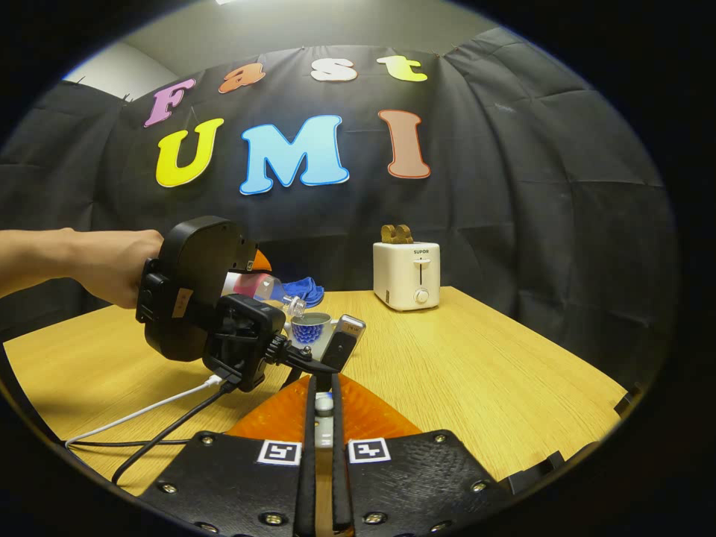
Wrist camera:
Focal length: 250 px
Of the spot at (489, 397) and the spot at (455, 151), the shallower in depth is the spot at (489, 397).
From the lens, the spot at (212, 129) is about 61.9 cm away.
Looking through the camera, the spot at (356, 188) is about 70.6 cm away.
